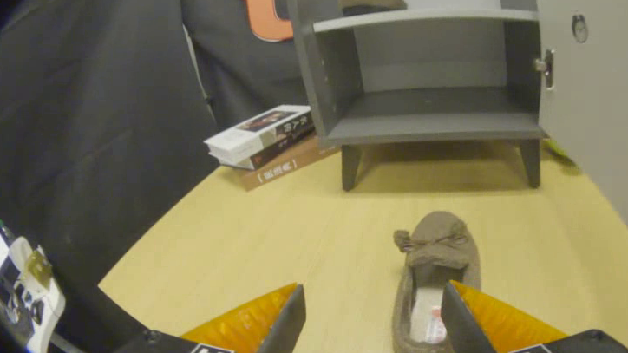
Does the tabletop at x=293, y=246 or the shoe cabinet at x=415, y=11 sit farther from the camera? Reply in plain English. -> Comparing the tabletop at x=293, y=246 with the shoe cabinet at x=415, y=11, the object at greater depth is the tabletop.
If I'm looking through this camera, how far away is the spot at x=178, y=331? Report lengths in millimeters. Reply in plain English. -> The spot at x=178, y=331 sits 294mm from the camera.
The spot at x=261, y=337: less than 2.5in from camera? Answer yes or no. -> No
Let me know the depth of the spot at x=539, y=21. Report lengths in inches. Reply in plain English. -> From the lens, the spot at x=539, y=21 is about 9.2in away.
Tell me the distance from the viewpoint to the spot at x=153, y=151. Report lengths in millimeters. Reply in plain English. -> The spot at x=153, y=151 is at a depth of 849mm.
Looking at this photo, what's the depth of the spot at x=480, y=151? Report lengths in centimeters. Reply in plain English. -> The spot at x=480, y=151 is at a depth of 54.2cm.
